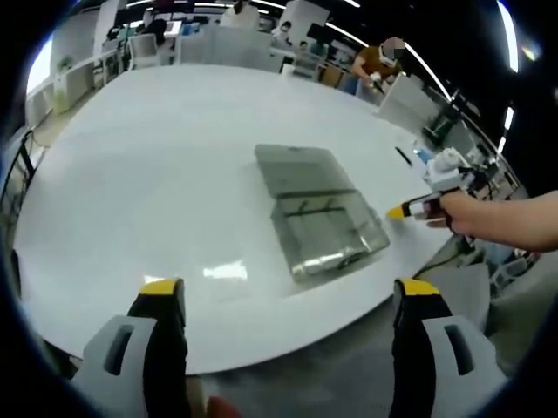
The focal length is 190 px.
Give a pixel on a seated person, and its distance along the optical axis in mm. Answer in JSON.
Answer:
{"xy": [376, 61], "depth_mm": 1097}

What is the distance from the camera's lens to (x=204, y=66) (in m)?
0.723

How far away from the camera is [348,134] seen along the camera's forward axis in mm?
594

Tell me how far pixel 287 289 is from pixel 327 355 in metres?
0.111

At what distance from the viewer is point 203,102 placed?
0.448 meters

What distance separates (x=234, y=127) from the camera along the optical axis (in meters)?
0.402

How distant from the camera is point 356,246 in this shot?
0.297 meters

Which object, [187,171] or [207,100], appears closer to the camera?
[187,171]

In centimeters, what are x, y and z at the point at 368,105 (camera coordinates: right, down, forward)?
(61.6, -73.4, 117.6)

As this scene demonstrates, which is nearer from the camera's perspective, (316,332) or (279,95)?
(316,332)

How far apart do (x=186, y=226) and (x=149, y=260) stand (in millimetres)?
72

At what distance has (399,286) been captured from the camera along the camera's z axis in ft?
0.285

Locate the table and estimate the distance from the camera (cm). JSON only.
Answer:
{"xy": [156, 174], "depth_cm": 25.5}

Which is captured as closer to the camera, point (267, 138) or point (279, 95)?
point (267, 138)

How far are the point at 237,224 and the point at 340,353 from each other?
0.235 m

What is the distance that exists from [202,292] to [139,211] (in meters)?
0.151

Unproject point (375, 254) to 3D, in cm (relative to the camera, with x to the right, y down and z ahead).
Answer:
(15.9, 9.5, 29.9)

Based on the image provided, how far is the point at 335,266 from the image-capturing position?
0.222 meters

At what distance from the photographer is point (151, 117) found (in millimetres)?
342
